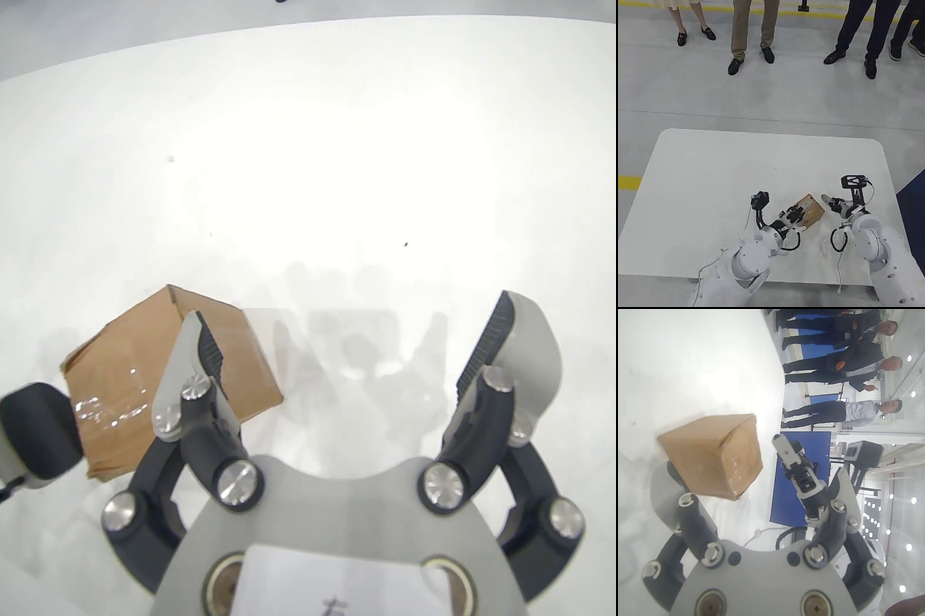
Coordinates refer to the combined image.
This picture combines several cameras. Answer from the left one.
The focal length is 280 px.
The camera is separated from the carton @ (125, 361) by 0.14 meters.
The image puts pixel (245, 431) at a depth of 0.21 meters.
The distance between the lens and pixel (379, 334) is 0.20 meters.
